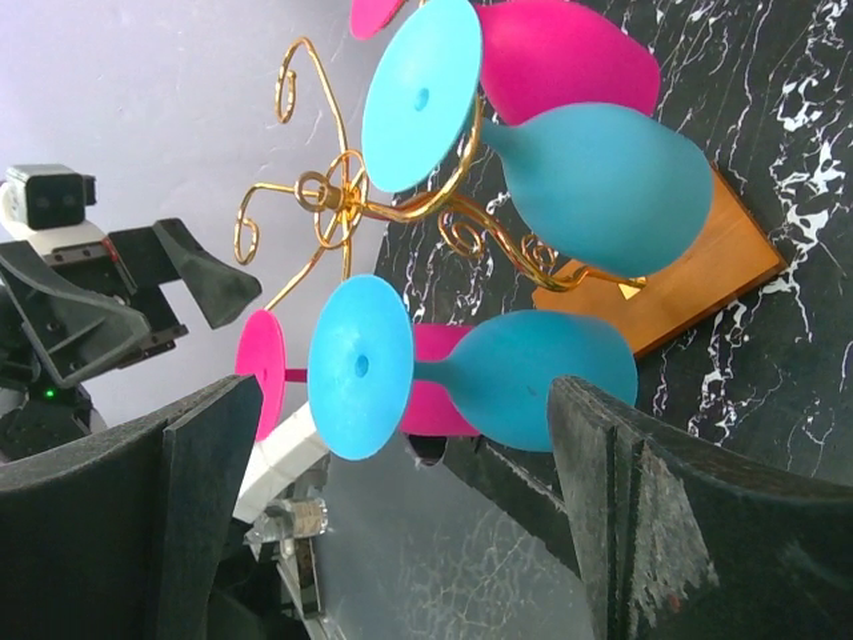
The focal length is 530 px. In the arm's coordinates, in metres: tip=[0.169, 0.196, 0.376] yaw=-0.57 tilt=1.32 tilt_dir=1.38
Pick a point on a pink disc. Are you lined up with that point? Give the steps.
Pink disc: pixel (261, 340)
Spot straight below the gripper: (839, 422)
Gap right in the picture ≈ -0.166 m
Gap up in the picture ≈ 0.043 m
Picture right, in the arm's axes = (cos(yaw), sin(yaw)) = (cos(-0.57), sin(-0.57)) = (0.842, -0.540)
Picture up, in the arm's axes = (-sin(yaw), cos(yaw)) = (0.540, 0.842)
Move = gap right × picture right + gap up × picture up = -0.166 × (0.842, -0.540) + 0.043 × (0.540, 0.842) = (-0.117, 0.126) m
New position = tip + move = (0.169, 0.196) + (-0.117, 0.126) = (0.052, 0.322) m
Length of the move = √((-0.117)² + 0.126²) = 0.172 m
Lined up (within 0.02 m)? 0.172 ≥ 0.02, so no
